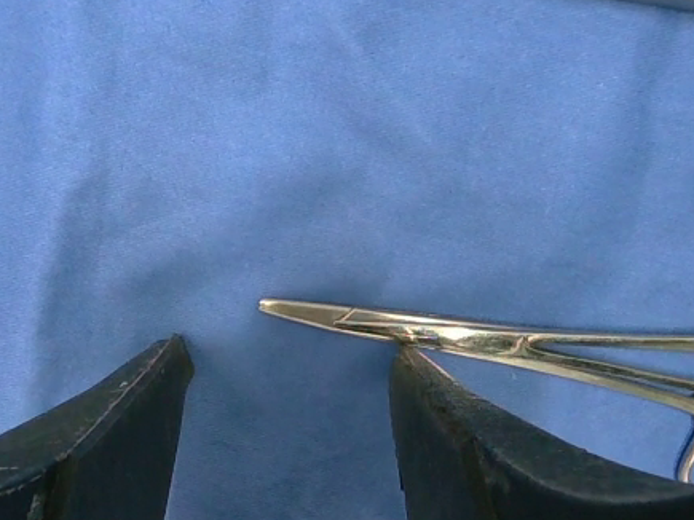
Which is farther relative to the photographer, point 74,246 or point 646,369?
point 646,369

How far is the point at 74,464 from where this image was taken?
0.245 ft

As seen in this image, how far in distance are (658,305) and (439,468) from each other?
8.2 cm

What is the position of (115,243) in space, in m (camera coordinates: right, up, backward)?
(-0.051, 0.004, -0.135)

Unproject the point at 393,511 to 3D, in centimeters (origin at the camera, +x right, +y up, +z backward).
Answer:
(1.2, -6.3, -15.7)

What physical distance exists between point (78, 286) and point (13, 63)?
0.161ft

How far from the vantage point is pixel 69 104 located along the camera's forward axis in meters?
0.13

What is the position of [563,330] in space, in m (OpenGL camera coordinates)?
(0.050, -0.017, -0.151)

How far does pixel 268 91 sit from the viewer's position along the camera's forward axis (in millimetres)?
131

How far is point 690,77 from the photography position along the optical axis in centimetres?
14.1

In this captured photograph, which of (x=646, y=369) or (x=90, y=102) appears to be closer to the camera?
(x=90, y=102)

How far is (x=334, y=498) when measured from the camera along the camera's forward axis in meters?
0.15

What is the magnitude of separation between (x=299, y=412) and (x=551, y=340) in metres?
0.06

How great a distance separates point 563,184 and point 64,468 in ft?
0.38

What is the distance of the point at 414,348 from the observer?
142 millimetres

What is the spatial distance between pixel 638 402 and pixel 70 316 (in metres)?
0.14

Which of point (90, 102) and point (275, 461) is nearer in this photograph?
point (90, 102)

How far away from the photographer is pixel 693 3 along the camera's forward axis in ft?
0.44

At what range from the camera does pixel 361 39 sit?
131 millimetres

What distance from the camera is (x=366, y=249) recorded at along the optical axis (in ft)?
0.47

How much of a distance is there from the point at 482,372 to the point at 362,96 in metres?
0.07
